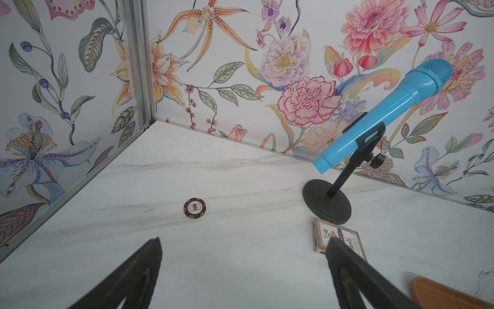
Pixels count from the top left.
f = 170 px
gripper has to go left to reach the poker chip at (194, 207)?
Yes

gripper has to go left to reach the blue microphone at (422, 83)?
No

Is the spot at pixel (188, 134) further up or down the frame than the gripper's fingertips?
Up

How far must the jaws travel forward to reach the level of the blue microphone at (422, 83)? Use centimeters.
20.6 centimeters

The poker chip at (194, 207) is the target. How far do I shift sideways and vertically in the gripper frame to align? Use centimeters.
Left by 9.4 centimeters and down by 14.8 centimeters

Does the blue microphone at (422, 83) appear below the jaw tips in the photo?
No

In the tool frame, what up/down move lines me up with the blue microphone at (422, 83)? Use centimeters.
Up by 5.6 centimeters

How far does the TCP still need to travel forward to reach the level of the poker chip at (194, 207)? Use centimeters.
18.2 centimeters

